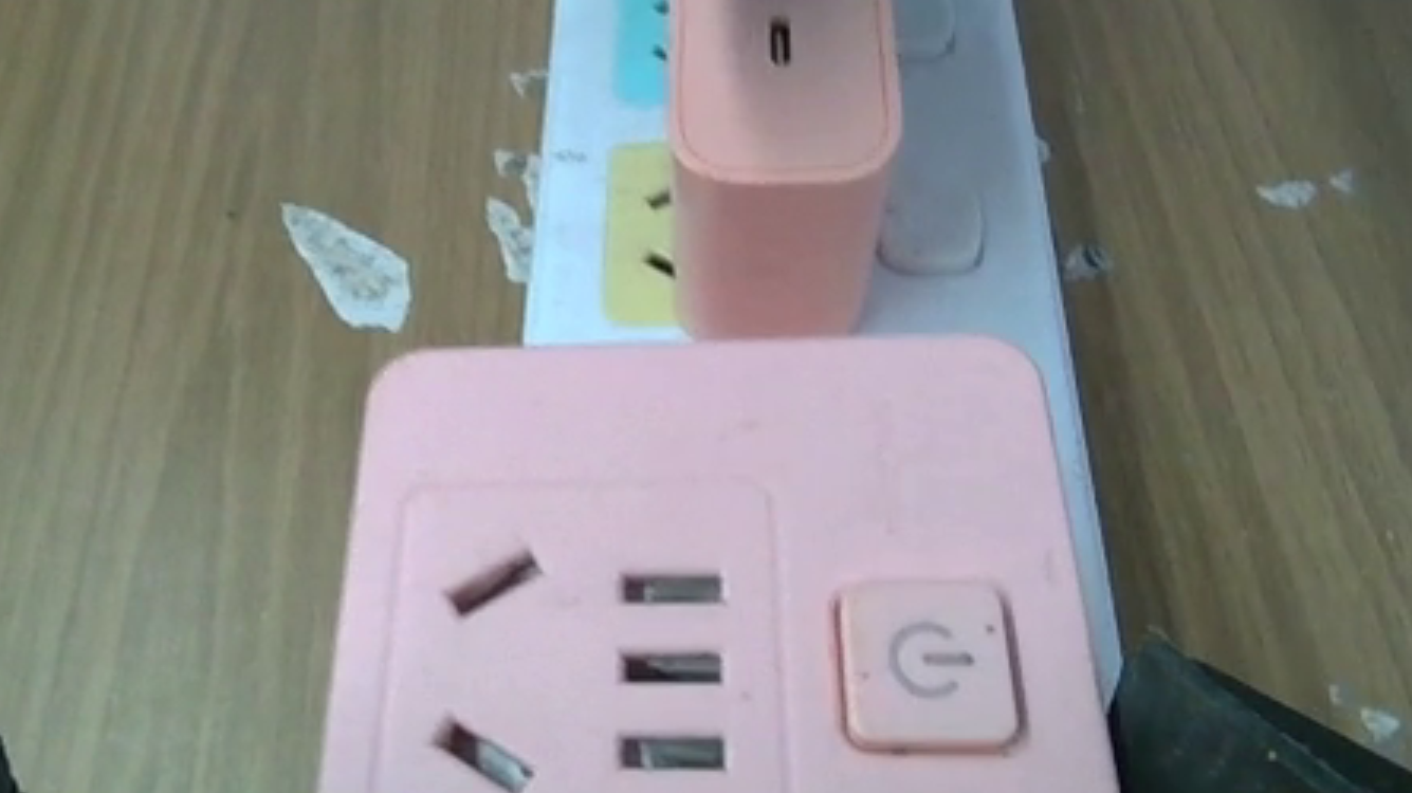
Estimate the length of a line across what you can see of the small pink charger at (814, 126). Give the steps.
Actual size ≈ 2.7 cm
Edge pixels: (667, 126), (899, 126)
Apparent size = 899 - 667 = 232 px
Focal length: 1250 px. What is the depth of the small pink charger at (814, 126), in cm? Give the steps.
Distance = focal length · actual size / apparent size = 1250 · 2.7 / 232 = 14.5 cm
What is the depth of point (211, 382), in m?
0.219
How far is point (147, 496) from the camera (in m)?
0.209
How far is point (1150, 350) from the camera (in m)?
0.202
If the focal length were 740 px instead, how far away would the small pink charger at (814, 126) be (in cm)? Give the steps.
Distance = focal length · actual size / apparent size = 740 · 2.7 / 232 = 8.6 cm
